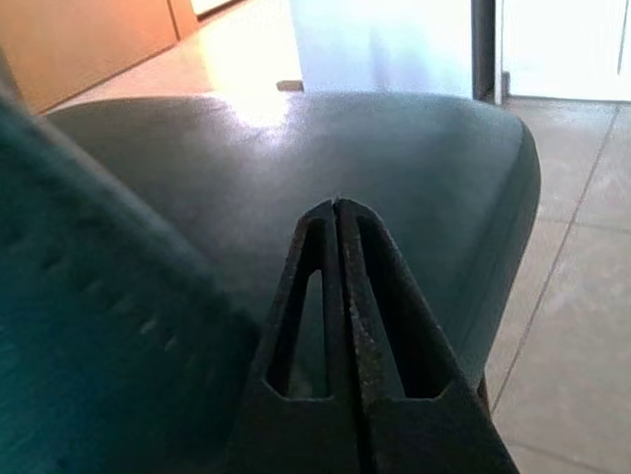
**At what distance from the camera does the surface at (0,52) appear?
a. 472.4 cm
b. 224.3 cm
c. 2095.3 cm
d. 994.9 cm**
b

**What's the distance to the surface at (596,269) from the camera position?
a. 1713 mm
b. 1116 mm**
b

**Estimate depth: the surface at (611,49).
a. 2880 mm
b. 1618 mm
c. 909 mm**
b

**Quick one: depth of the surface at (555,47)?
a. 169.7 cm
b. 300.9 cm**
a

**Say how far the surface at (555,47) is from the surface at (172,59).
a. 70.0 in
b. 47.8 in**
a

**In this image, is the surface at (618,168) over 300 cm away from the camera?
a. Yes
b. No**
b

